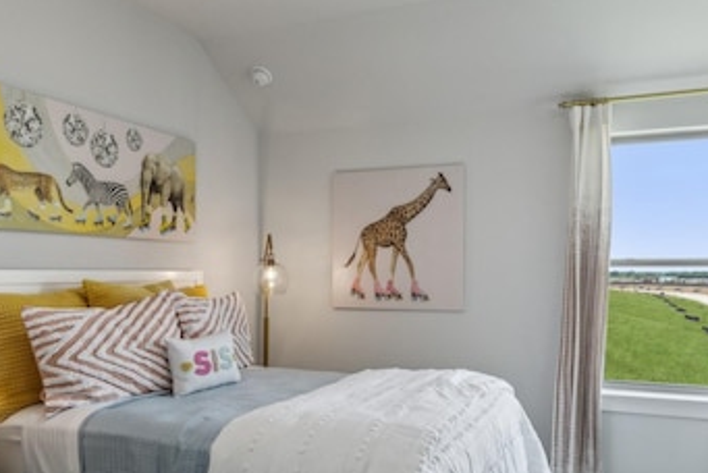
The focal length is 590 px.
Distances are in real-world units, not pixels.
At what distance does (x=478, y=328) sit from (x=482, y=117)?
4.29ft

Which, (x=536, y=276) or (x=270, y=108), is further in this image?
(x=270, y=108)

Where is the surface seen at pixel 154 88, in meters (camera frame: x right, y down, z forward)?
(-1.11, -0.83, 3.43)

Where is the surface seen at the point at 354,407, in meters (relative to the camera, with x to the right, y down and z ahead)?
(0.01, 0.58, 1.96)

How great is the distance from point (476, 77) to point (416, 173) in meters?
0.69

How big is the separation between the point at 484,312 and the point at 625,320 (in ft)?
2.75

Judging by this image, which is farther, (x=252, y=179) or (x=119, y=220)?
(x=252, y=179)

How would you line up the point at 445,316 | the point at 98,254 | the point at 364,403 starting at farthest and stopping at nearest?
1. the point at 445,316
2. the point at 98,254
3. the point at 364,403

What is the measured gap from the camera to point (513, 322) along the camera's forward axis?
11.5 feet

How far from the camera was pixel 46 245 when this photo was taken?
2824mm

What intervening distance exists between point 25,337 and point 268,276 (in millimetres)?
1771

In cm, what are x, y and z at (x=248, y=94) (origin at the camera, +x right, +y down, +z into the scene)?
(-69, -94, 401)

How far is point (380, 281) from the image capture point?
3.86 metres

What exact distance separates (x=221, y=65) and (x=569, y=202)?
7.63ft

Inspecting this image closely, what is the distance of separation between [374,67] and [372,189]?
77 centimetres

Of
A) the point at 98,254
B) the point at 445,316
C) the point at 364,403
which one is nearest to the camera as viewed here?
the point at 364,403

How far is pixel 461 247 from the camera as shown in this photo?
3.63m

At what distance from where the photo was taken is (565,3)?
2.98 metres

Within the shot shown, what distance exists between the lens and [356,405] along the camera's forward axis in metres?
2.00

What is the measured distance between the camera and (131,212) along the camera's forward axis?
3.22m

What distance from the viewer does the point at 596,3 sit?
293 cm

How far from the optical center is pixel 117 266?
3.15 m

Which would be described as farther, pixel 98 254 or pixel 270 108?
pixel 270 108
